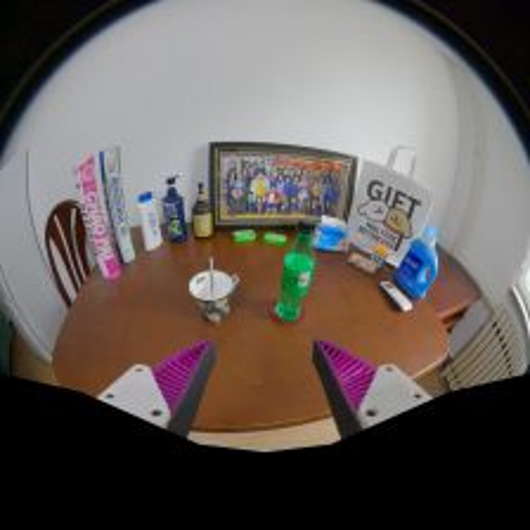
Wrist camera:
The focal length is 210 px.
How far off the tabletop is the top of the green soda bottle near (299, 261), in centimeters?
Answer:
It reaches 24.6 centimeters.
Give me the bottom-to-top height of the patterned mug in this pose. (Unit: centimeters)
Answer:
I'd say 9.1 centimeters.
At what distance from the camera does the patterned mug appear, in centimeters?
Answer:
Looks like 47.6 centimeters.
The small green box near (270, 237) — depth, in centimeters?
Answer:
That's 75.8 centimeters.
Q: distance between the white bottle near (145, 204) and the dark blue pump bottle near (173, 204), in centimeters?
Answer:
It comes to 10.1 centimeters.
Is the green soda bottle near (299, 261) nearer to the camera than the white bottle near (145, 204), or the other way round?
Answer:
The green soda bottle is closest.
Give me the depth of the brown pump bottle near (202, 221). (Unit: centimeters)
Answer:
Around 70.6 centimeters.
